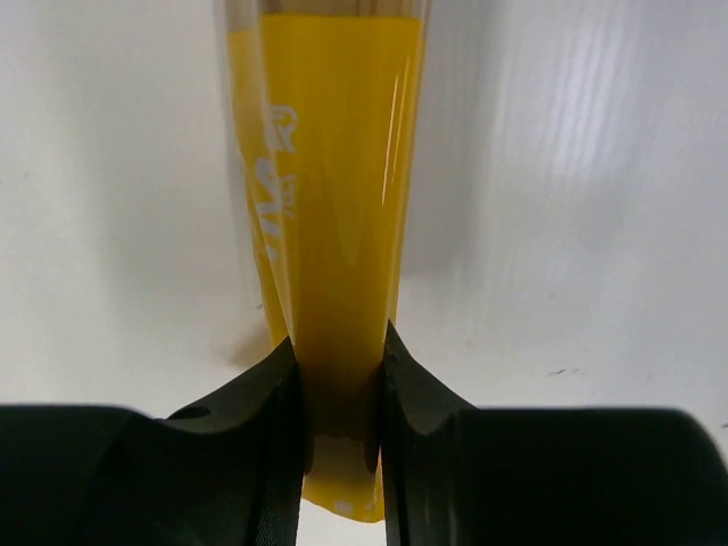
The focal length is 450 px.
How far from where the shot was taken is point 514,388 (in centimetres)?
19.0

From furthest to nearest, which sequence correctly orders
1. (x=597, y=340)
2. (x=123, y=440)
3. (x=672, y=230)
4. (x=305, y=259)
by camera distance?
1. (x=597, y=340)
2. (x=672, y=230)
3. (x=305, y=259)
4. (x=123, y=440)

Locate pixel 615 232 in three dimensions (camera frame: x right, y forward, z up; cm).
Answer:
(9.0, 15.8, 1.6)

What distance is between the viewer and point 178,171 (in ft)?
0.492

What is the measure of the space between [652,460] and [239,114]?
0.134 meters

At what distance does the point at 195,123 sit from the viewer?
0.143 meters

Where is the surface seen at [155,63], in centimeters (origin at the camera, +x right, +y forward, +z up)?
(-6.4, 13.5, 6.5)

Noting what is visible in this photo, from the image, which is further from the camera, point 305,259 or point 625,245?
point 625,245

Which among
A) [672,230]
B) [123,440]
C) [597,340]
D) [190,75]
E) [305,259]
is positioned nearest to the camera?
[123,440]

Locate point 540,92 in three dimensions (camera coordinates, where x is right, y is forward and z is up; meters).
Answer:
(0.055, 0.137, 0.057)

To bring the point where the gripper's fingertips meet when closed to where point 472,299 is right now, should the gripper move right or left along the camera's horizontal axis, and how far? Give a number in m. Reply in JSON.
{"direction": "right", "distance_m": 0.048}

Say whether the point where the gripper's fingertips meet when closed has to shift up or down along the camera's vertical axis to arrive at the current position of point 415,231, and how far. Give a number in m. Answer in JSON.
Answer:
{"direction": "up", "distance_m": 0.033}

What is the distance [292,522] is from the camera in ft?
0.340

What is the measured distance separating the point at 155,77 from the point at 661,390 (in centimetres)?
22.8

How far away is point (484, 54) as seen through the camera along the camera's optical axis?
13.3 cm

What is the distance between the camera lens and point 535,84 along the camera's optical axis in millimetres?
136

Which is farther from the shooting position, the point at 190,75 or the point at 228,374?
the point at 228,374

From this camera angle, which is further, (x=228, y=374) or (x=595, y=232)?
(x=228, y=374)

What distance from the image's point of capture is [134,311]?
0.176 metres

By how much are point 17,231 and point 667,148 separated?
227 mm

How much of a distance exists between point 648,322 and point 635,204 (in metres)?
0.051

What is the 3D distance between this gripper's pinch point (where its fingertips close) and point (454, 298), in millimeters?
47

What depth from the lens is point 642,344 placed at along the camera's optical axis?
0.179 m

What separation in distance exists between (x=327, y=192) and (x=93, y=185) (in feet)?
0.332

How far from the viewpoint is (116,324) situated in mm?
179

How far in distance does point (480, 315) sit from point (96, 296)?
0.150 m

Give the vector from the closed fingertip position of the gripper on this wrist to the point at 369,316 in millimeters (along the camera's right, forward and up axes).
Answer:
(7, -41, 7)
